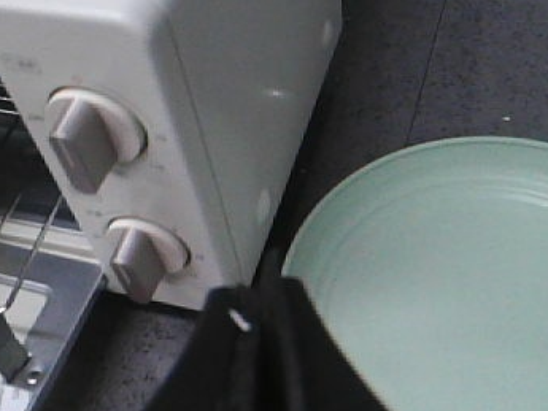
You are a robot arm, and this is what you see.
Operator: Can you tell if point (332,280) is more than 20 centimetres away from the camera? Return a boolean.
Robot: True
Operator: What's the range from the camera to point (0,194)?
Robot: 40.2 centimetres.
Operator: What depth does the camera see point (389,48) at?
Robot: 48.8 centimetres.
Operator: Point (146,203) — depth?
Robot: 29.4 centimetres.
Operator: From where this photo was taken, how far away is point (5,216)?
Robot: 38.2 centimetres.
